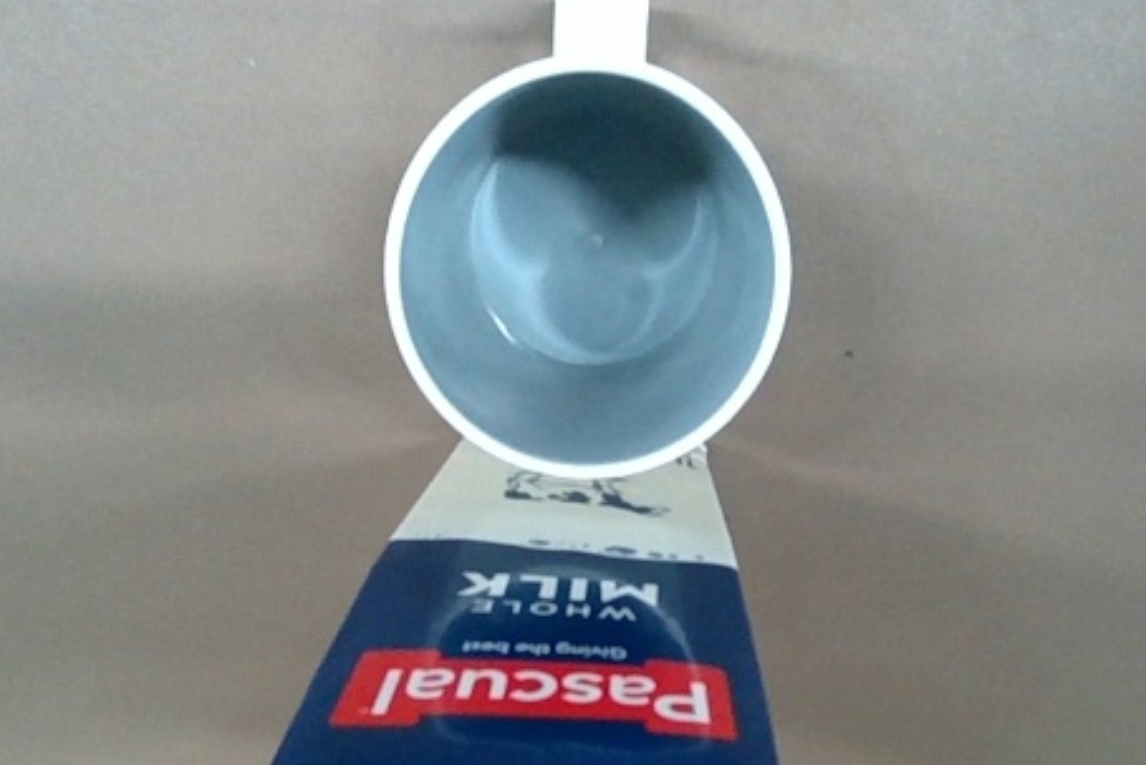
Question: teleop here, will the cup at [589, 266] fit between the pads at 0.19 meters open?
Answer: yes

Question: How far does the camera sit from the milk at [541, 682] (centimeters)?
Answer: 15.3 centimeters

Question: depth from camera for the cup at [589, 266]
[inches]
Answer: 11.1 inches

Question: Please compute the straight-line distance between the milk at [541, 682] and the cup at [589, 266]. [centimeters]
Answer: 16.1 centimeters

